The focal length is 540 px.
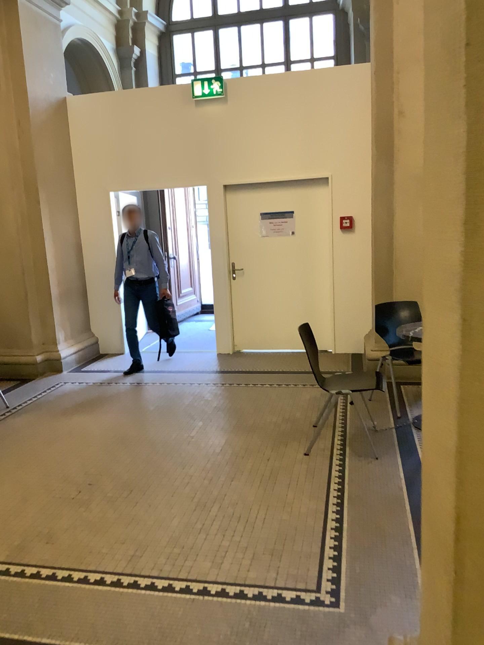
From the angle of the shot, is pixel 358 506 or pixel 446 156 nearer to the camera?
pixel 446 156

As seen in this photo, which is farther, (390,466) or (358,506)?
(390,466)

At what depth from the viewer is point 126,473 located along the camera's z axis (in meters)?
3.42

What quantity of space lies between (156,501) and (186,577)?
0.73m

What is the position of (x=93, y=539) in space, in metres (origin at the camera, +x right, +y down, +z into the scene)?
(-0.74, 1.13, 2.71)

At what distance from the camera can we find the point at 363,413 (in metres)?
3.84

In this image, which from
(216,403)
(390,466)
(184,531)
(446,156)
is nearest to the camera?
(446,156)

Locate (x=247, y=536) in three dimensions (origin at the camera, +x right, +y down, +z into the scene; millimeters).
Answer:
(30, 1097, 2664)

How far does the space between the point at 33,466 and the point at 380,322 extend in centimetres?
264

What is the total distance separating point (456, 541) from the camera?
39.8 inches

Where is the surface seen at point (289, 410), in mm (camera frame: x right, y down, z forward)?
(401, 780, 4398)

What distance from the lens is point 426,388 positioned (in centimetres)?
121

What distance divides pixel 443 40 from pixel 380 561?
7.06ft

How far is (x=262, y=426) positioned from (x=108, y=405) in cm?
144

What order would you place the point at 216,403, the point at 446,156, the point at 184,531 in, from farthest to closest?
1. the point at 216,403
2. the point at 184,531
3. the point at 446,156

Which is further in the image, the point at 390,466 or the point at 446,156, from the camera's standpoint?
the point at 390,466

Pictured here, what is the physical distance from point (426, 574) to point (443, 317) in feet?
2.18

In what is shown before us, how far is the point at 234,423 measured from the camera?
4.18 m

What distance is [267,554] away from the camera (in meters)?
2.51

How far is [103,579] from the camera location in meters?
2.39

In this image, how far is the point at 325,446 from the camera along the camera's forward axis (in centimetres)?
365

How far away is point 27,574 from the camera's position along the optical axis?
2.46 m

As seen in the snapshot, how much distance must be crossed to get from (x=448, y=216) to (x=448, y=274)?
0.34ft
